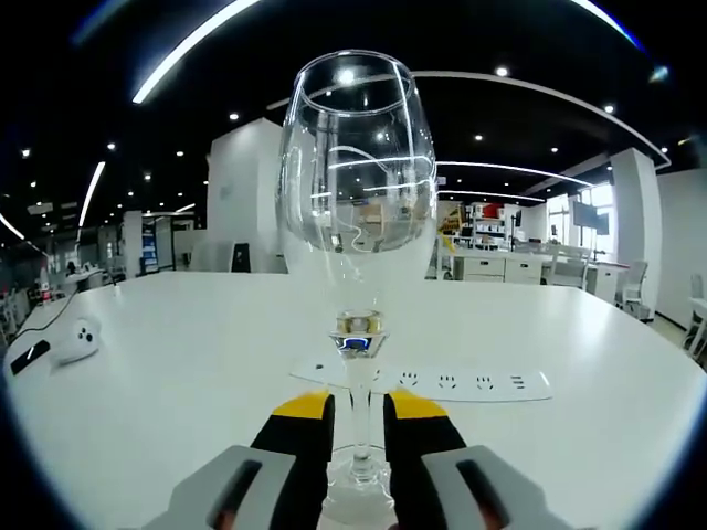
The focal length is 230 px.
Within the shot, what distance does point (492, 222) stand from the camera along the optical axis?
4.727m

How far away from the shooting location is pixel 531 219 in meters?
4.469

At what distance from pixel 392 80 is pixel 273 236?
2.830 m

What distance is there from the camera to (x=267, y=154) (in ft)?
7.599

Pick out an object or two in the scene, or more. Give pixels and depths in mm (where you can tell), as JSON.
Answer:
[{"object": "clear stemmed glass", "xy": [356, 166]}, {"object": "white table", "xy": [166, 375], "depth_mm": 221}, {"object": "white power strip", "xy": [464, 383], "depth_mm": 226}]

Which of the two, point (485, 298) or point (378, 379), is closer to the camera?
point (378, 379)

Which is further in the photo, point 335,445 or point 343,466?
point 335,445

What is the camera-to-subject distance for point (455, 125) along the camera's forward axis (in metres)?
2.930

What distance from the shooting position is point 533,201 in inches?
173.96

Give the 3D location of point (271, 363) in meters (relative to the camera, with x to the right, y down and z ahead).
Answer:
(-0.115, 0.115, 0.289)

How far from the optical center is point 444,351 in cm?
30.5

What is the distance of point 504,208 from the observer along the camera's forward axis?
180.53 inches

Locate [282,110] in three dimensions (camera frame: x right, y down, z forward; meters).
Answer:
(-0.990, -2.263, 2.422)

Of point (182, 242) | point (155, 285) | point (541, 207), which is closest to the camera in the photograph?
point (155, 285)

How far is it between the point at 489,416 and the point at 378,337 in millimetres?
177

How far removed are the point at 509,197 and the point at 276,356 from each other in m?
6.168

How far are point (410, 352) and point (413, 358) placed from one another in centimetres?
1.5

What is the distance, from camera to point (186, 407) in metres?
0.174
